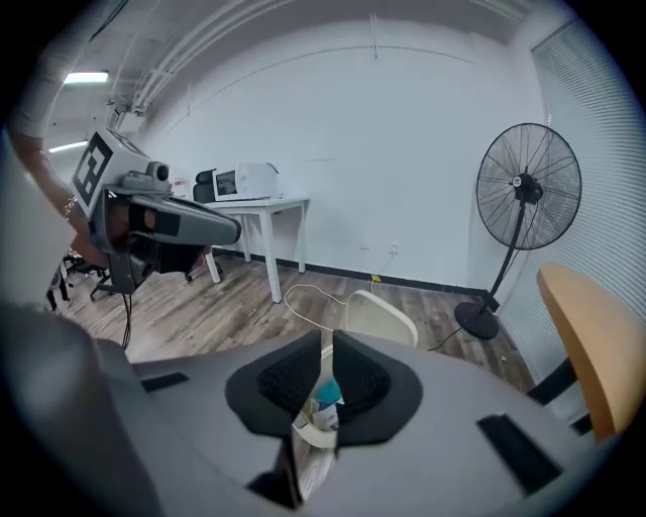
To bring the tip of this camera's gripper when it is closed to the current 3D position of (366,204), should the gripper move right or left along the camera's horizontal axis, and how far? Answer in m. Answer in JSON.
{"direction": "right", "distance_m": 0.374}

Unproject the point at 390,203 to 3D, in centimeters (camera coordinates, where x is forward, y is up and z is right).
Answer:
(120.6, 45.7, 55.4)

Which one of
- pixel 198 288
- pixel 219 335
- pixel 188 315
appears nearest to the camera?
pixel 219 335

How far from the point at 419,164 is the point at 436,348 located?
1.373 m

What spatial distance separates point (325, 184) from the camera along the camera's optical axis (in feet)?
4.282

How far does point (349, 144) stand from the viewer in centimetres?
110.6

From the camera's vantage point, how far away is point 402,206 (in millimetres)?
1184

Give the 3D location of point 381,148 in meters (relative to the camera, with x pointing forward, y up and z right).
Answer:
(1.050, 0.875, 0.455)

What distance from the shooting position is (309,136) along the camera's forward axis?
1164 millimetres

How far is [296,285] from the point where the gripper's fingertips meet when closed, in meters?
1.409

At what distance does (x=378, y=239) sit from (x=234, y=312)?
4.553ft

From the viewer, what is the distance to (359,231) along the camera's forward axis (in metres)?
1.384

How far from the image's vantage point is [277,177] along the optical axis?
3.932 feet

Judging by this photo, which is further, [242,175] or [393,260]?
[393,260]

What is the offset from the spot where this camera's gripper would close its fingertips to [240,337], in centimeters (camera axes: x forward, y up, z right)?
(80.0, -49.5, -56.5)

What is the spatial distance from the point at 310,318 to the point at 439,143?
170.5cm

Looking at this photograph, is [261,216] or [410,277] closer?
[261,216]

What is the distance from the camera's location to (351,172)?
119.8cm

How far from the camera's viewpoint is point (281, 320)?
1.076m

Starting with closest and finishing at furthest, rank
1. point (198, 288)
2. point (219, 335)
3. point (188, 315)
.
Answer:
point (219, 335) < point (188, 315) < point (198, 288)

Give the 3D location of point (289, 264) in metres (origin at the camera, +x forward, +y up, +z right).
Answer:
(1.762, -0.076, -0.411)

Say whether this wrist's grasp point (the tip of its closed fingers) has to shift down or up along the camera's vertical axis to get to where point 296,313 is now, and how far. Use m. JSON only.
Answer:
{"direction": "down", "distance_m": 0.382}

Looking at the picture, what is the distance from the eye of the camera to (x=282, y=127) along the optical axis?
46.74 inches

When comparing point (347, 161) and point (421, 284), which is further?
point (421, 284)

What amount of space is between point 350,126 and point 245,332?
70.34 inches

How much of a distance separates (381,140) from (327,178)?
54.9cm

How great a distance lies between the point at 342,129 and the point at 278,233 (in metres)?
1.196
